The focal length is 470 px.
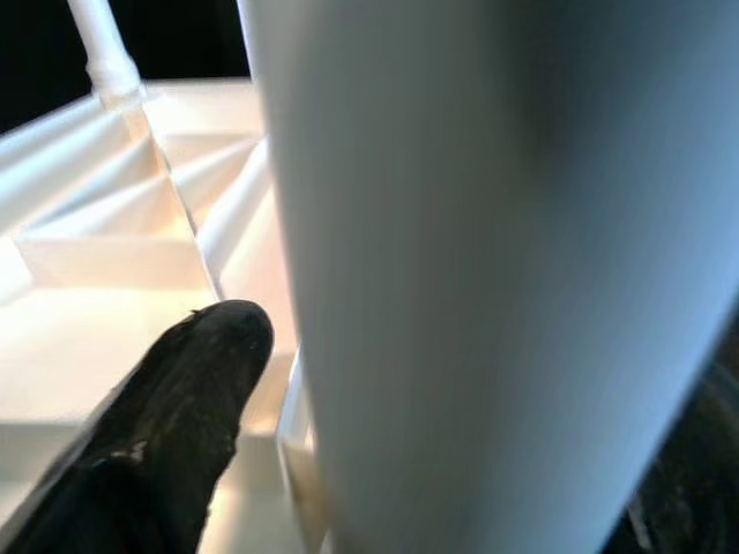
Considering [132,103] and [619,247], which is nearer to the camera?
[619,247]

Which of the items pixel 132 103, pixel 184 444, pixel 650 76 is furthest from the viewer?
pixel 132 103

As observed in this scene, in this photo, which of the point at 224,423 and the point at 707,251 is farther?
the point at 224,423

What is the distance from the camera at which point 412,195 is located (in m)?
0.044

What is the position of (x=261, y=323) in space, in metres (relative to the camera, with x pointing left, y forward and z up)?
(0.019, 0.084, -0.009)

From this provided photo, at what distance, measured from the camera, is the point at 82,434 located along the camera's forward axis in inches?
2.30

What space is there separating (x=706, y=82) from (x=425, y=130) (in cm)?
2.2

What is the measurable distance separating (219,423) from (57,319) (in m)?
0.162

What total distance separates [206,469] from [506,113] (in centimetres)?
5.9

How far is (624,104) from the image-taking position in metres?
0.035

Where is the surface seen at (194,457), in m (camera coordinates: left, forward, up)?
(0.024, 0.063, -0.025)

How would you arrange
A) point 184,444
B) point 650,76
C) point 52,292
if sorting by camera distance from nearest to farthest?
point 650,76 < point 184,444 < point 52,292

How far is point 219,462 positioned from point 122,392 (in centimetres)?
1.7

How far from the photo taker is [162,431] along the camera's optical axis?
0.060 metres

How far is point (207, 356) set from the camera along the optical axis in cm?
7.1

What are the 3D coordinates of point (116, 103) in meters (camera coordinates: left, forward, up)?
(0.232, 0.426, 0.154)

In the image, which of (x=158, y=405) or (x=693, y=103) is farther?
(x=158, y=405)

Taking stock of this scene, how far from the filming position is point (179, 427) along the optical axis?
0.062m

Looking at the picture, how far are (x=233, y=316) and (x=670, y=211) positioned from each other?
0.207ft

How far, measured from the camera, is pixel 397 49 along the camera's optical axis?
0.042 m

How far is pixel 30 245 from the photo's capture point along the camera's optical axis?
240 mm

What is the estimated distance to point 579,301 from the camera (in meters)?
0.042
